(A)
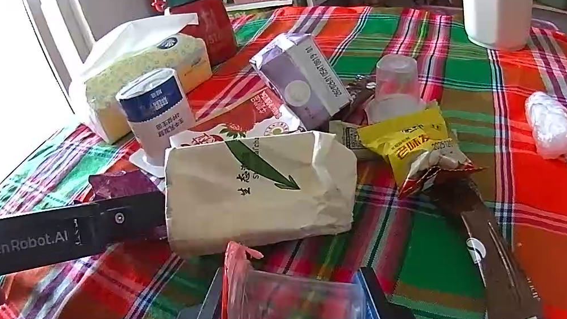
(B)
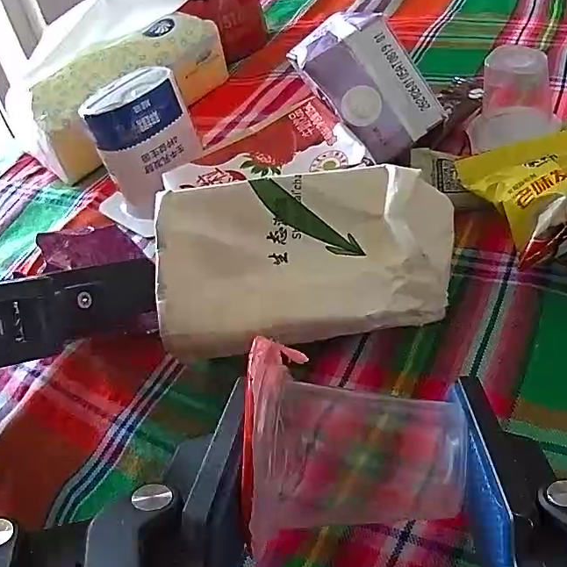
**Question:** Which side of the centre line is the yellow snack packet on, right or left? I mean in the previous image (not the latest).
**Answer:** Right

